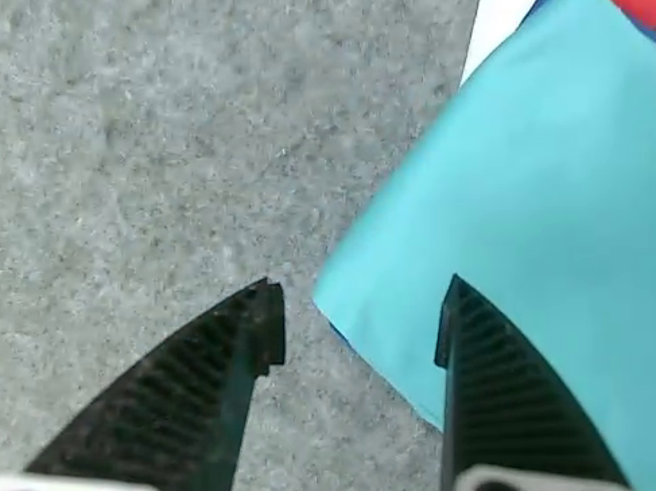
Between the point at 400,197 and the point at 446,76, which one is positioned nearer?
the point at 400,197

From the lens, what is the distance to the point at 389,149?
0.26 meters

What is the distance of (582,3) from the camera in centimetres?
19.0

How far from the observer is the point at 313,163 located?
25.6cm

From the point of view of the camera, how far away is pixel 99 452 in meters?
0.09

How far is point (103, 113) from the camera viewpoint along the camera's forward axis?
0.818ft

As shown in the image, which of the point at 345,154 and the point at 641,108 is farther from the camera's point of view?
the point at 345,154

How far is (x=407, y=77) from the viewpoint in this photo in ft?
0.82

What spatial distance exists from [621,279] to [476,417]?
5.52 inches

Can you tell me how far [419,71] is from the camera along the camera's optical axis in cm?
24.9

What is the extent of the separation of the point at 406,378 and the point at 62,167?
0.536 ft

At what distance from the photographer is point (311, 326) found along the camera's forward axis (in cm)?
27.2

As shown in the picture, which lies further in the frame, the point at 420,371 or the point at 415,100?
the point at 415,100

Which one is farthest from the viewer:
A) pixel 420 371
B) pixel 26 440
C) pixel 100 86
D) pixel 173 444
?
pixel 26 440

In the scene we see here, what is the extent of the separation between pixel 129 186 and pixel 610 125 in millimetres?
185

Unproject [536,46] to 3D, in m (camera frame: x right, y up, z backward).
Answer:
(0.067, 0.064, -0.196)

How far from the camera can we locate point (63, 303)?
26.6 centimetres

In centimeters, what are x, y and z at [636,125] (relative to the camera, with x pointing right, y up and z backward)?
(9.9, 3.9, -19.7)

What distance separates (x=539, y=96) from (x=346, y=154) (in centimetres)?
8.4

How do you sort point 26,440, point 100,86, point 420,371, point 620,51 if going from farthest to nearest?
1. point 26,440
2. point 100,86
3. point 420,371
4. point 620,51

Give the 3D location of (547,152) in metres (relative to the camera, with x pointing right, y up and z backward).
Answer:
(0.073, 0.031, -0.202)

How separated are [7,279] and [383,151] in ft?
0.56

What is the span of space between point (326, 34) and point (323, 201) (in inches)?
2.69
